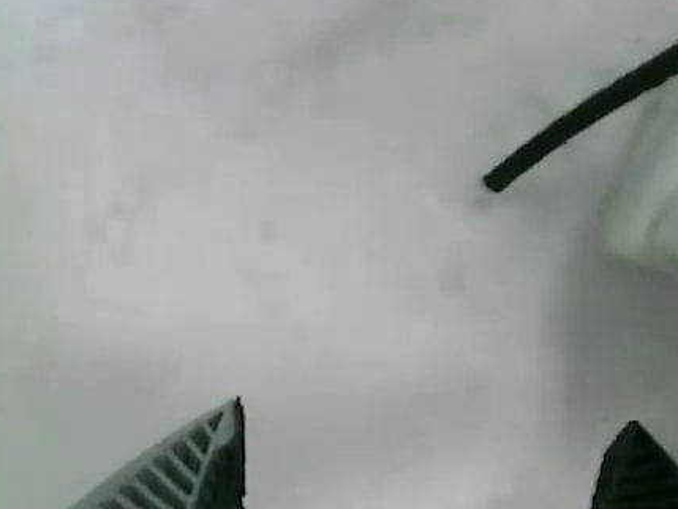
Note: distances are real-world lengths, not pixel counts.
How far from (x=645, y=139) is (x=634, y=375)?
0.148 ft

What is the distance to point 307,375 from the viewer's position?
150 millimetres

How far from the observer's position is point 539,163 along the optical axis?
145 millimetres

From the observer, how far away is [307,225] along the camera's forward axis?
0.151 m

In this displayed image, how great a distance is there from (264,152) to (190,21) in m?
0.033

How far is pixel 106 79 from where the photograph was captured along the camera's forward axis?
0.157m

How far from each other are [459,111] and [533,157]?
17 mm

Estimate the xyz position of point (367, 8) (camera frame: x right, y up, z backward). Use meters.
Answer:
(0.006, 0.050, -0.150)

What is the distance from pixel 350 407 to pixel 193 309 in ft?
0.131

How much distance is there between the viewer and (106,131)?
0.514 ft

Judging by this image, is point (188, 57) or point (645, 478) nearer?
point (645, 478)

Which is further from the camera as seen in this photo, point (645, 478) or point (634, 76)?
point (634, 76)

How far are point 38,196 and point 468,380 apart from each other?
0.337ft

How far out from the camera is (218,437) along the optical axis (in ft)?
0.360

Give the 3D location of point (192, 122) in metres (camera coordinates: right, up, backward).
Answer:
(-0.032, 0.028, -0.154)

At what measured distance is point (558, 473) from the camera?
0.143m

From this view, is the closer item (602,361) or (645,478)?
(645,478)

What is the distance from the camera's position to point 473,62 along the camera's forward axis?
147mm

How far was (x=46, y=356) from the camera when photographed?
0.158 m

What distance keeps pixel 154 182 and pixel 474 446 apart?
8.8 cm

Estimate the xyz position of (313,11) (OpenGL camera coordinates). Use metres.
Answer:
(-0.005, 0.050, -0.151)
